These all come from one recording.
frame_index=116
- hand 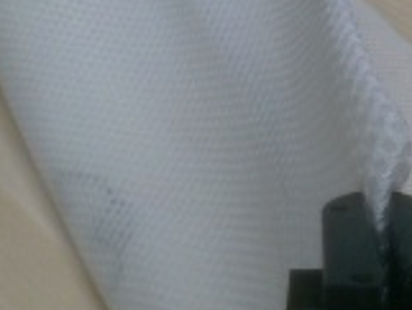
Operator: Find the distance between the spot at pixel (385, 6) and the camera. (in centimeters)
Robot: About 32.8 cm.
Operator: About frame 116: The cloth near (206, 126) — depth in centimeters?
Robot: About 24.0 cm.
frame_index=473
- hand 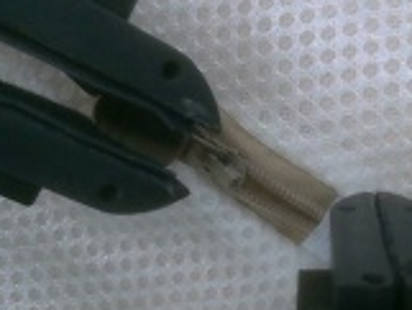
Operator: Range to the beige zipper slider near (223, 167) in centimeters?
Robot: About 11.0 cm.
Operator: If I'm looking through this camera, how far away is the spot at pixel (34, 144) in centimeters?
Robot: About 8.2 cm.
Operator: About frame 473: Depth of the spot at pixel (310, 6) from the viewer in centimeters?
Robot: About 11.0 cm.
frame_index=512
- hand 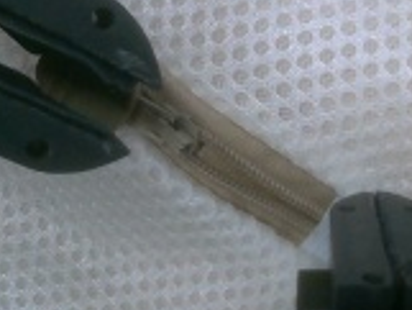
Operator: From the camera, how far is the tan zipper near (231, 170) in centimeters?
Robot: About 11.2 cm.
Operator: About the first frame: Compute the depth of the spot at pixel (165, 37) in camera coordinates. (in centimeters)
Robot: About 26.3 cm.
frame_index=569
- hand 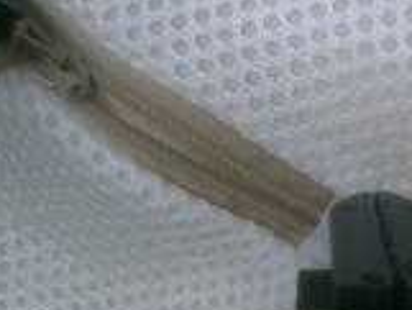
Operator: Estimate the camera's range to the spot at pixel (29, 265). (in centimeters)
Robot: About 12.7 cm.
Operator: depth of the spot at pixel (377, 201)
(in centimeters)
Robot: About 8.6 cm.
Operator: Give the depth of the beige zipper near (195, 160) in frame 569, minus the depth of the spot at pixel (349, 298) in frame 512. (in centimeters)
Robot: 5.2 cm.
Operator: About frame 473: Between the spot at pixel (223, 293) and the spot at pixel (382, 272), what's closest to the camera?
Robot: The spot at pixel (382, 272).
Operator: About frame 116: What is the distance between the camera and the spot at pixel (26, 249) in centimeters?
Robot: About 24.7 cm.
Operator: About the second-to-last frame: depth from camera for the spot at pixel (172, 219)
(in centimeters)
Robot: About 11.6 cm.
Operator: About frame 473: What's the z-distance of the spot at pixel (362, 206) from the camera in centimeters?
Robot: About 8.4 cm.
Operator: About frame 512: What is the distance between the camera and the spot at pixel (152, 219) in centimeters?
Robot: About 11.7 cm.
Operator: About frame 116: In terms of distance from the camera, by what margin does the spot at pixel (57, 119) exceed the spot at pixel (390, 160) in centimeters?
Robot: About 14.3 cm.
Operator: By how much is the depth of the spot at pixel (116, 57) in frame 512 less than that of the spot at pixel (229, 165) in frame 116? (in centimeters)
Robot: 14.2 cm.
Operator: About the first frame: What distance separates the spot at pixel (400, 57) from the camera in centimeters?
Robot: About 29.8 cm.
